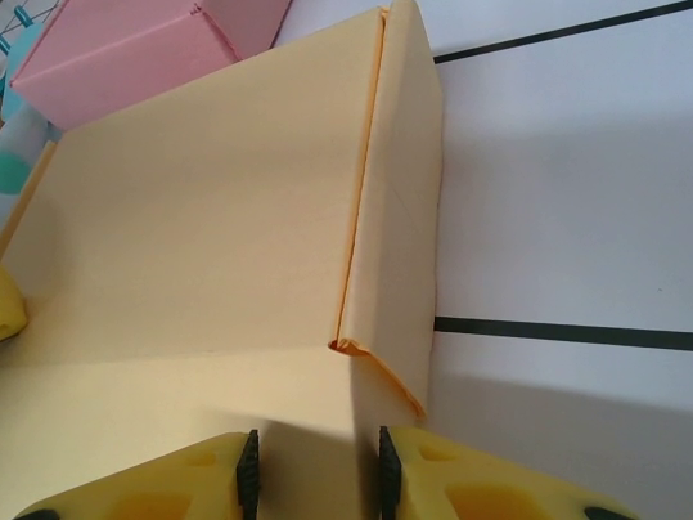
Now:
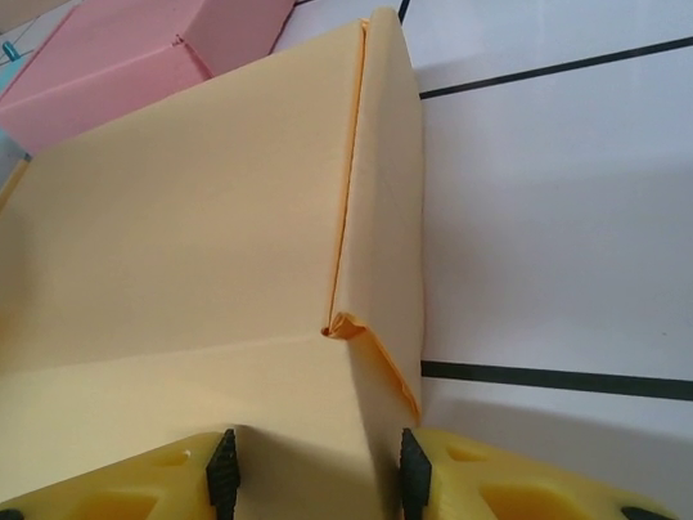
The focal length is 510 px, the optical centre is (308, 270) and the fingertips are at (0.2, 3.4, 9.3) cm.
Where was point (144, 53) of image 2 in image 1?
[164, 22]
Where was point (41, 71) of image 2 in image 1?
[60, 39]
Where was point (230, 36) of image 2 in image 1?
[246, 1]
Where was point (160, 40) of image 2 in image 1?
[178, 9]
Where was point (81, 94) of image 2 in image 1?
[103, 64]
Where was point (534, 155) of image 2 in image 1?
[550, 117]
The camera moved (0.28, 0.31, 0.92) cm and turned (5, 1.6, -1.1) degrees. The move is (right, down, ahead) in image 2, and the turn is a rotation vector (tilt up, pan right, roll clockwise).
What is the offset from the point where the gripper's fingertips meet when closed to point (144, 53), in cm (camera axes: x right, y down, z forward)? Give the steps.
Match in image 1: (164, 22)
Lens distortion: small
Without the rotation = (164, 22) rotated by (-5, -1.6, 1.1) degrees = (158, 70)
Shift in y = 70 - 53 = 17 px
Pixels from centre = 70 - 270 = -200 px
Depth = (focal length * move down - pixels from centre * move ahead) / shift = (510 * 0.31 - (-200) * 0.92) / 17 = (158.1 - (-184)) / 17 = 342.1 / 17 = 20.1 cm
Right of the camera = (x - centre x) * depth / focal length = (144 - 308) * 20.1 / 510 = -6.5 cm
Down from the camera = (y - centre y) * depth / focal length = (53 - 270) * 20.1 / 510 = -8.6 cm
Offset = (right, down, depth) - fingertips = (-6.5, -8.6, 20.1) - (0.2, 3.4, 9.3) = (-6.7, -12.0, 10.8) cm
Would the fingertips close on that exact spot? no
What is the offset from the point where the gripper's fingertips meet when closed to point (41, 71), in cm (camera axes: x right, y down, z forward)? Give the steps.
Match in image 1: (60, 39)
Lens distortion: small
Without the rotation = (60, 39) rotated by (-5, -1.6, 1.1) degrees = (55, 83)
Shift in x = 55 - 41 = 14 px
Pixels from centre = 55 - 308 = -253 px
Depth = (focal length * move right - pixels from centre * move ahead) / shift = (510 * 0.28 - (-253) * 0.92) / 14 = (142.8 - (-232.76)) / 14 = 375.56 / 14 = 26.8 cm
Right of the camera ≈ -14.1 cm
Down from the camera ≈ -10.6 cm
Offset = (right, down, depth) - fingertips = (-14.1, -10.6, 26.8) - (0.2, 3.4, 9.3) = (-14.3, -14.0, 17.5) cm
Would the fingertips close on that exact spot? no
